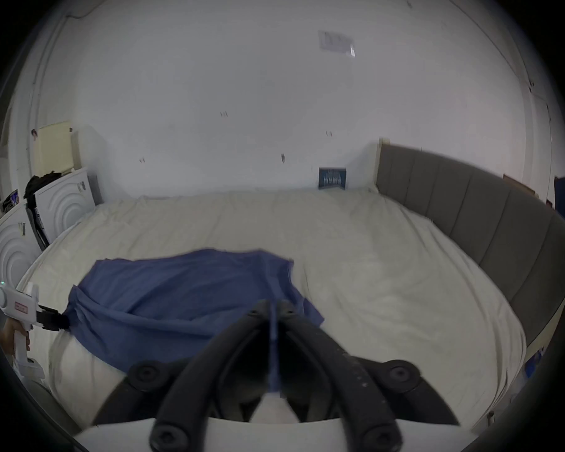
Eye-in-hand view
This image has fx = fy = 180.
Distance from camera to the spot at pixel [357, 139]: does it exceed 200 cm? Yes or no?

no

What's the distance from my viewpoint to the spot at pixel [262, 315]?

9 cm

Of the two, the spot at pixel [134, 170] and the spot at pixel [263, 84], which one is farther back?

the spot at pixel [134, 170]

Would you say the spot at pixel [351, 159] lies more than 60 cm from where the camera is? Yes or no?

yes

